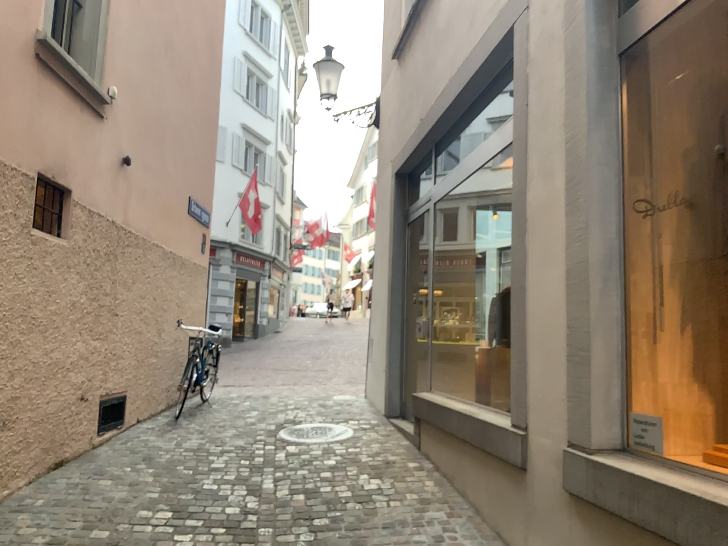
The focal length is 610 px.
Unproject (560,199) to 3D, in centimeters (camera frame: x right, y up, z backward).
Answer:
(95, 35, -288)

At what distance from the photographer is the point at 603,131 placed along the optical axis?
263 cm

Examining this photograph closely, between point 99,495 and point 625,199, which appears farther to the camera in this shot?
point 99,495

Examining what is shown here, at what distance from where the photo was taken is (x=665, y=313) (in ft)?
8.66

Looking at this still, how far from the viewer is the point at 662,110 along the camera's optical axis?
2.72m

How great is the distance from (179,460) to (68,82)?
2.83m

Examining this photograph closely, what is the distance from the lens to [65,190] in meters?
4.27

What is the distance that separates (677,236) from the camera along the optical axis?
2.68 meters

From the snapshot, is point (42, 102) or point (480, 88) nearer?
point (42, 102)

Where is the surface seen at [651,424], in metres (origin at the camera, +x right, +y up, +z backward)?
(1.18, -0.60, -2.44)

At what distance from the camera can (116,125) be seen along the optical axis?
4949mm

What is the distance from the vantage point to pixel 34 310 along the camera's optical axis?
391 cm

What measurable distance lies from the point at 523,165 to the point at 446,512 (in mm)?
2083

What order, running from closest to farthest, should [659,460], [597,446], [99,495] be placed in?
[659,460]
[597,446]
[99,495]

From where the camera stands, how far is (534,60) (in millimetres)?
3275

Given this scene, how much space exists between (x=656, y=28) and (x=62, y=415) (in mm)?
4272

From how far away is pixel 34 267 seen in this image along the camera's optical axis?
12.8ft

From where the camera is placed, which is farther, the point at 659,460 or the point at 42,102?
the point at 42,102

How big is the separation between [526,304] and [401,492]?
5.32 feet

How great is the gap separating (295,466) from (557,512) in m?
2.28

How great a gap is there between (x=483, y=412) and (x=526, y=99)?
1.87 meters

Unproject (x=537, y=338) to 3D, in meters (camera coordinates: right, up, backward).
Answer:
(0.90, -0.33, -3.05)

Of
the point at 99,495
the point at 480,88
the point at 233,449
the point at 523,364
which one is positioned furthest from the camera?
the point at 233,449
